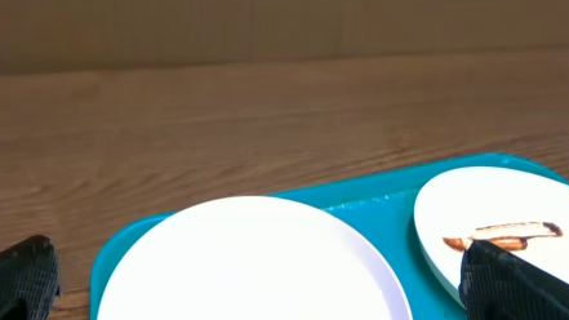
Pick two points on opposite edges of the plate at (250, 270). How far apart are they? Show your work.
Real size ≈ 18.1 cm
Opposite edges: (115, 269), (391, 269)
Size in pixels = 391 − 115 = 276 px
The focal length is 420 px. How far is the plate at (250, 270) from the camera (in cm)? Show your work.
Distance from the camera = focal length × real size / size in pixels = 420 × 18.1 / 276 = 27.5 cm
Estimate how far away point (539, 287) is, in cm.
7.1
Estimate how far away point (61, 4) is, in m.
0.534
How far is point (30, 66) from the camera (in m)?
0.566
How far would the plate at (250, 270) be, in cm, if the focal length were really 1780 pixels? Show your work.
Distance from the camera = focal length × real size / size in pixels = 1780 × 18.1 / 276 = 116.7 cm
